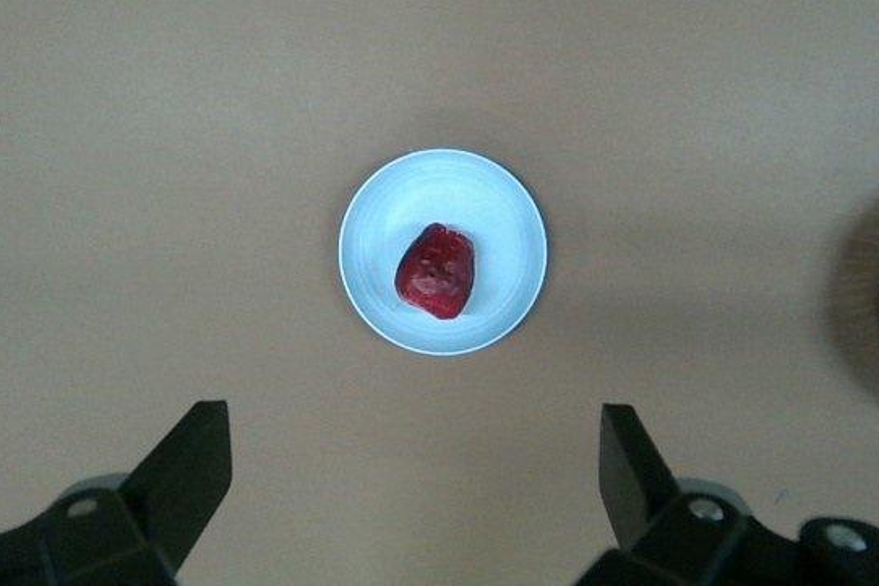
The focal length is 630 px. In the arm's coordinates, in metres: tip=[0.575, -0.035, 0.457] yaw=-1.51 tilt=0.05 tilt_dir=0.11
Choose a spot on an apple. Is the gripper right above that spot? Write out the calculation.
Apple: pixel (437, 270)
Where the gripper would land: (444, 258)
Error right in the image ≈ -0.007 m
Error up in the image ≈ -0.009 m
Image right, in the arm's axes = (cos(yaw), sin(yaw)) = (cos(-1.51), sin(-1.51)) = (0.061, -0.998)
Image up, in the arm's axes = (-sin(yaw), cos(yaw)) = (0.998, 0.061)
Move = error right * image right + error up * image up = -0.007 * (0.061, -0.998) + (-0.009) * (0.998, 0.061) = (-0.009, 0.006) m
Goal = tip + move = (0.575, -0.035) + (-0.009, 0.006) = (0.566, -0.029) m
Distance to move = sqrt((-0.009)^2 + 0.006^2) = 0.011 m
Lined up (within 0.02 m)? 0.011 < 0.02, so yes
